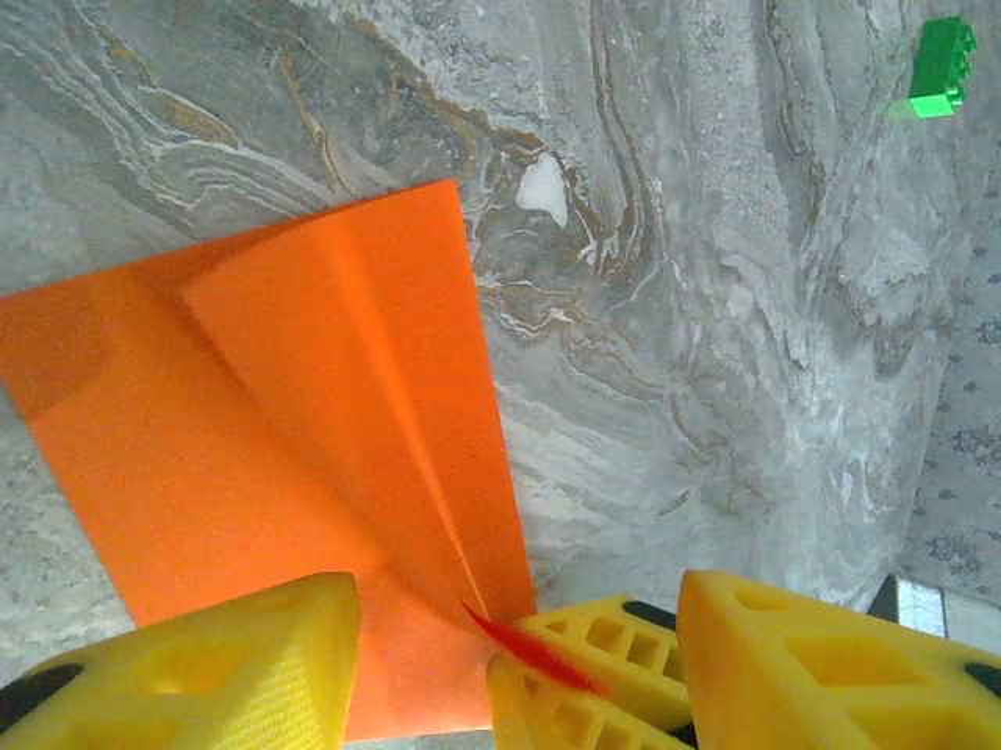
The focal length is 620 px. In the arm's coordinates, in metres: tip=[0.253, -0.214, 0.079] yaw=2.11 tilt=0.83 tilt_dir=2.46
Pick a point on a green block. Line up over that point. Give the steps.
Green block: pixel (936, 92)
Spot straight below the gripper: (310, 493)
Gap right in the picture ≈ 0.408 m
Gap up in the picture ≈ 0.151 m
Picture right, in the arm's axes = (cos(yaw), sin(yaw)) = (cos(2.11), sin(2.11)) = (-0.513, 0.858)
Picture up, in the arm's axes = (-sin(yaw), cos(yaw)) = (-0.858, -0.513)
Move = gap right × picture right + gap up × picture up = 0.408 × (-0.513, 0.858) + 0.151 × (-0.858, -0.513) = (-0.339, 0.273) m
New position = tip + move = (0.253, -0.214) + (-0.339, 0.273) = (-0.086, 0.059) m
Length of the move = √((-0.339)² + 0.273²) = 0.435 m
Lined up before moving (within 0.02 m)? 0.435 ≥ 0.02, so no
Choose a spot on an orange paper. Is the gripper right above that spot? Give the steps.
Orange paper: pixel (258, 410)
Spot straight below the gripper: (310, 493)
Gap right in the picture ≈ -0.010 m
Gap up in the picture ≈ 0.021 m
Picture right, in the arm's axes = (cos(yaw), sin(yaw)) = (cos(2.11), sin(2.11)) = (-0.513, 0.858)
Picture up, in the arm's axes = (-sin(yaw), cos(yaw)) = (-0.858, -0.513)
Move = gap right × picture right + gap up × picture up = -0.010 × (-0.513, 0.858) + 0.021 × (-0.858, -0.513) = (-0.013, -0.019) m
New position = tip + move = (0.253, -0.214) + (-0.013, -0.019) = (0.240, -0.233) m
Length of the move = √((-0.013)² + (-0.019)²) = 0.023 m
Lined up (within 0.02 m)? 0.023 ≥ 0.02, so no
